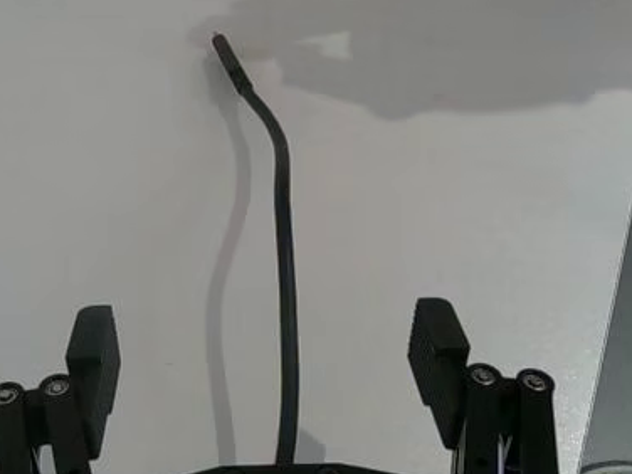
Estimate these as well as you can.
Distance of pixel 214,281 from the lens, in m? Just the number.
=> 0.265
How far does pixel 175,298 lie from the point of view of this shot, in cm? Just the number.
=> 26.1
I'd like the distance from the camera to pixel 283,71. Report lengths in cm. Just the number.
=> 33.9
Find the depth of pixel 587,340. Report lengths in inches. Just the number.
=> 10.3
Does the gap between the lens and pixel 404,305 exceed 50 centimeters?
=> no
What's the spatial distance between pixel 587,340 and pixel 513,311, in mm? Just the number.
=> 29
